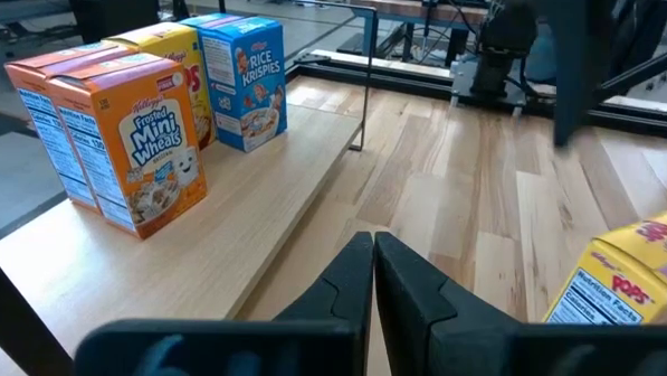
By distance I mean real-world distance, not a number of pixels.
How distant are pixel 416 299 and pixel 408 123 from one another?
1.774 feet

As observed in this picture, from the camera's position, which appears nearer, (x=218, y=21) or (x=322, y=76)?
(x=218, y=21)

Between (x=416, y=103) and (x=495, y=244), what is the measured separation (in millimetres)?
360

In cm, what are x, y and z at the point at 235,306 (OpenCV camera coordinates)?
(-6.7, 8.0, 24.7)

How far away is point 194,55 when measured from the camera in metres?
0.35

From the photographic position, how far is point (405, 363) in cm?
7.3

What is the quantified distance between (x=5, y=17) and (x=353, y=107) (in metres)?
3.51

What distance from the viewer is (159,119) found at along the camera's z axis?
0.26m

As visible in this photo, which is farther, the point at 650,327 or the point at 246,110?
the point at 246,110

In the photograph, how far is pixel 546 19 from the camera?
16.9cm

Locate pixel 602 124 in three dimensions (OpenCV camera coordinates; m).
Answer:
(0.464, -0.109, 0.604)

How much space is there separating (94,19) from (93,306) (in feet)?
11.43

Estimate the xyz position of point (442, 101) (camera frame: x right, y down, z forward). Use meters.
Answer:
(0.204, -0.162, 0.668)

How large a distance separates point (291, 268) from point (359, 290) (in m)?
0.27

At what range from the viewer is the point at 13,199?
1.66 metres

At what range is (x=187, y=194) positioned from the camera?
0.31m

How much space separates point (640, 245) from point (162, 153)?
12.32 inches

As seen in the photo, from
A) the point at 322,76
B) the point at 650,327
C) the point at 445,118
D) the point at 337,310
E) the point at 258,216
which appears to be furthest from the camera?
the point at 322,76

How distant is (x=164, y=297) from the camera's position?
0.25 meters

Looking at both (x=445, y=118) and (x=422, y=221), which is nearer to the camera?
(x=422, y=221)

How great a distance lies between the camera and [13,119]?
226.4 cm

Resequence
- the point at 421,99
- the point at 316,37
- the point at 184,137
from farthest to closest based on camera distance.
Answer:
the point at 316,37 > the point at 421,99 > the point at 184,137

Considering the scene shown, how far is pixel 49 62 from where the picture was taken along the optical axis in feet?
0.82
